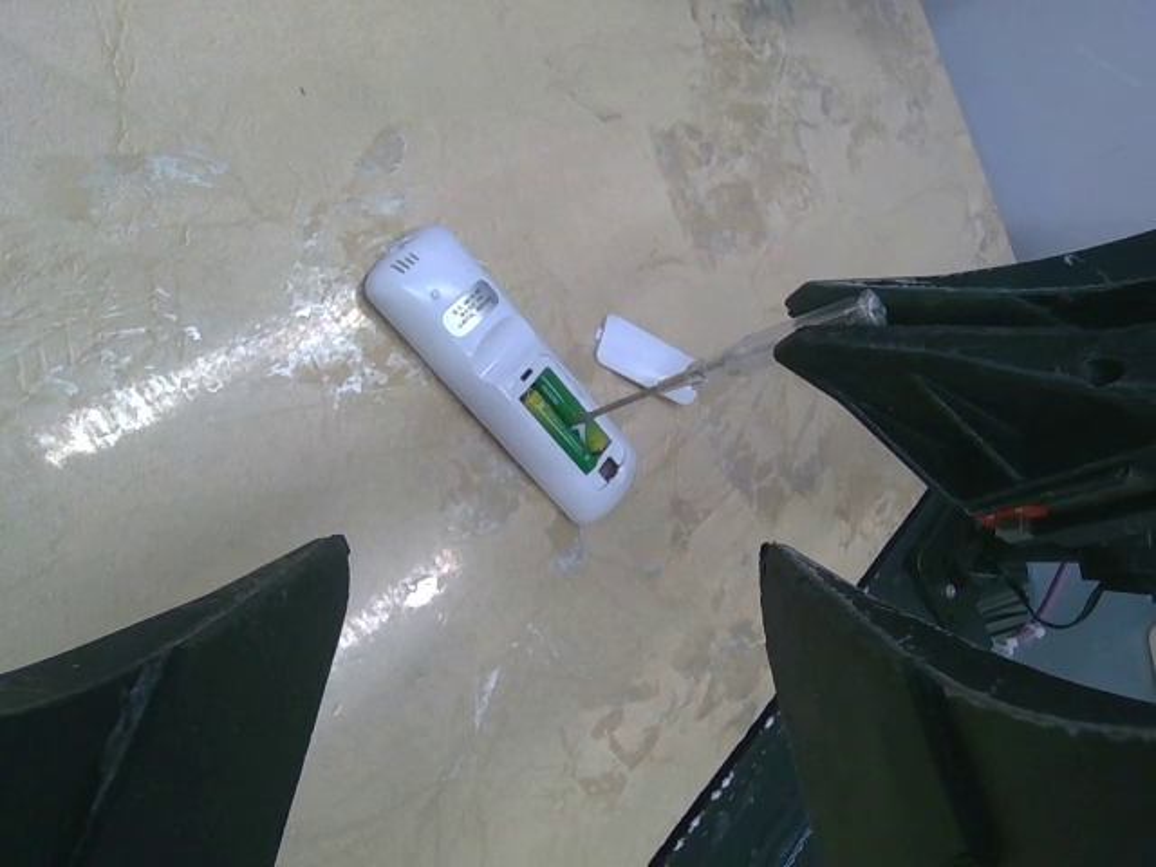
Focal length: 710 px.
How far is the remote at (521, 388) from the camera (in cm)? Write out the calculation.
True span ≈ 14.2 cm
Opposite edges: (392, 248), (623, 499)
Span in the image = √((623 − 392)² + (499 − 248)²) = 341 px
Depth = focal length × true span ÷ span in the image = 710 × 14.2 ÷ 341 = 29.6 cm
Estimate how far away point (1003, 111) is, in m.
0.614
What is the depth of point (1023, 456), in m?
0.199
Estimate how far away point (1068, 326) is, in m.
0.189
